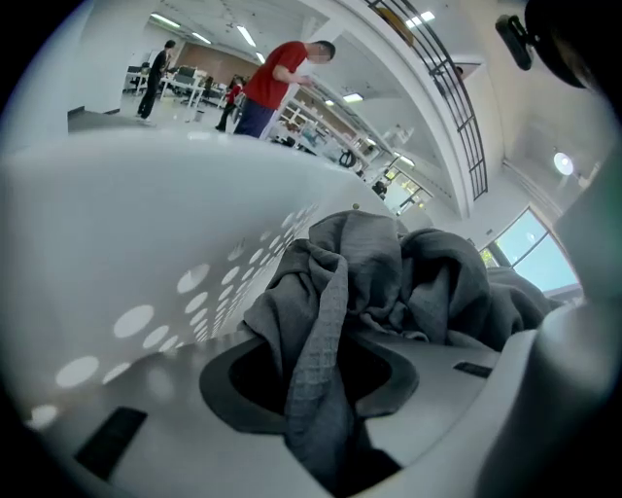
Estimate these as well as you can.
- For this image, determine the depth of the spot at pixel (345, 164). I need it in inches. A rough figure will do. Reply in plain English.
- Looking through the camera, the spot at pixel (345, 164) is about 49 inches away.
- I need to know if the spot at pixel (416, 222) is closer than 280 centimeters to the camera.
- no
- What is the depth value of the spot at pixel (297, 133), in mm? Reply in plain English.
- The camera sees the spot at pixel (297, 133) at a depth of 1877 millimeters.
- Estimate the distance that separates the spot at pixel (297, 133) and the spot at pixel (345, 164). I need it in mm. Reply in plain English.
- From the spot at pixel (297, 133) to the spot at pixel (345, 164) it is 1257 millimeters.
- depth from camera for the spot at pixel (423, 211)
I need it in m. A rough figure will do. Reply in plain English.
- The camera is separated from the spot at pixel (423, 211) by 4.07 meters.
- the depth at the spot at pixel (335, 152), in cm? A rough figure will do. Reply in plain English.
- The camera sees the spot at pixel (335, 152) at a depth of 212 centimeters.
